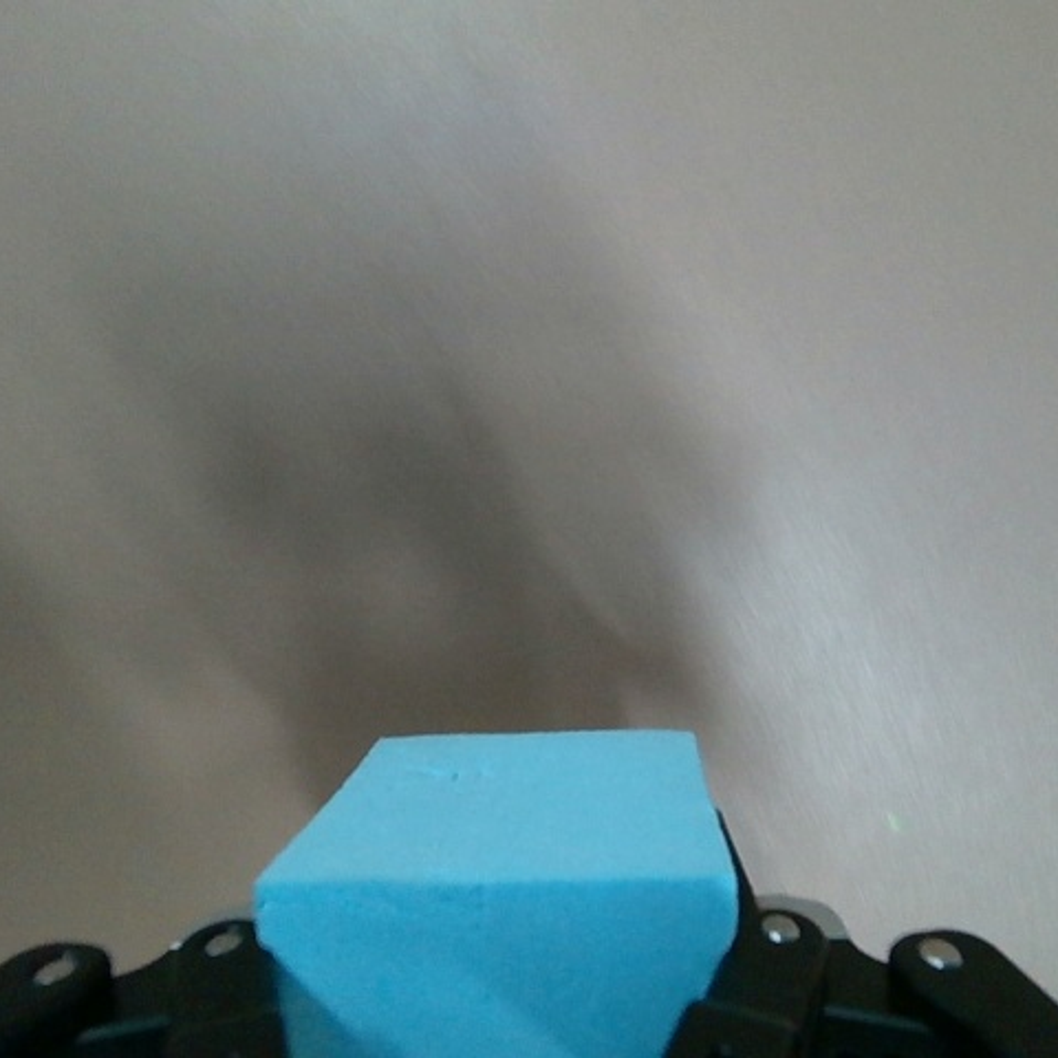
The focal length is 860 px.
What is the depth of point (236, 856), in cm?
20.8
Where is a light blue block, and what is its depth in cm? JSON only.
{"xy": [497, 893], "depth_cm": 10.4}
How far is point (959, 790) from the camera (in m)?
0.20
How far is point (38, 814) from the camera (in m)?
0.21
